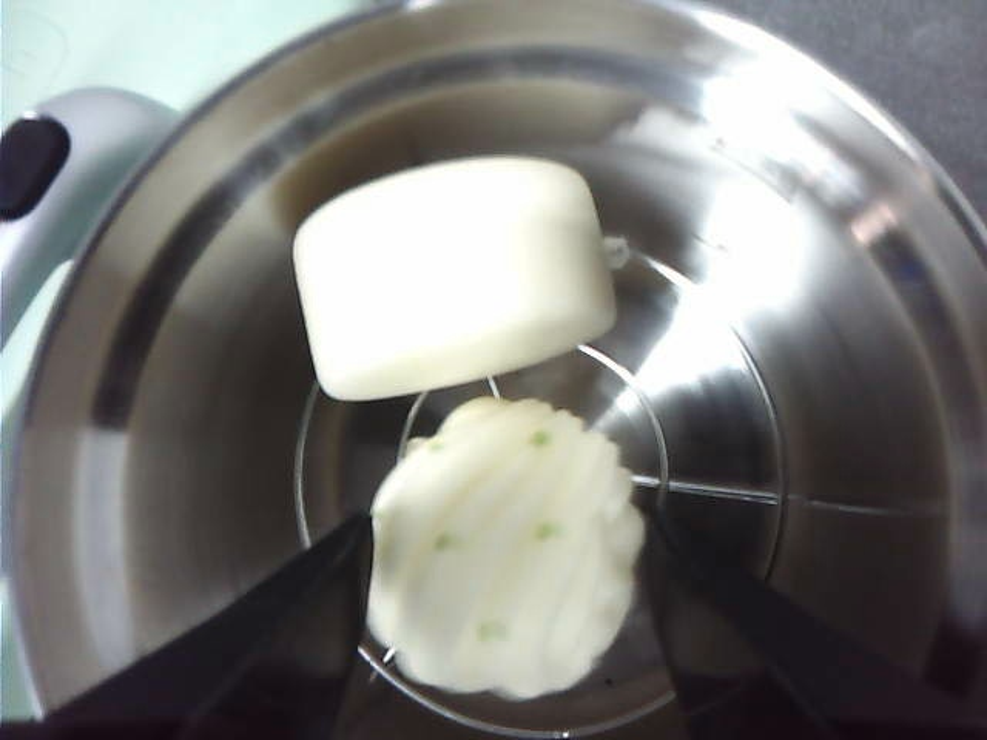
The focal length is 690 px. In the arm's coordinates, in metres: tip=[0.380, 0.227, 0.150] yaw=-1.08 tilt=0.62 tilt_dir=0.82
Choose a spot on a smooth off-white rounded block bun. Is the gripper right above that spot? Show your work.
Smooth off-white rounded block bun: pixel (455, 276)
Spot straight below the gripper: (511, 534)
Gap right in the image ~ -0.007 m
Gap up in the image ~ 0.044 m
Image right, in the arm's axes = (cos(yaw), sin(yaw)) = (cos(-1.08), sin(-1.08)) = (0.471, -0.882)
Image up, in the arm's axes = (-sin(yaw), cos(yaw)) = (0.882, 0.471)
Move = gap right * image right + gap up * image up = -0.007 * (0.471, -0.882) + 0.044 * (0.882, 0.471) = (0.036, 0.027) m
Goal = tip + move = (0.380, 0.227) + (0.036, 0.027) = (0.416, 0.254) m
Distance to move = sqrt(0.036**2 + 0.027**2) = 0.045 m
Lined up (within 0.02 m)? 0.045 >= 0.02, so no
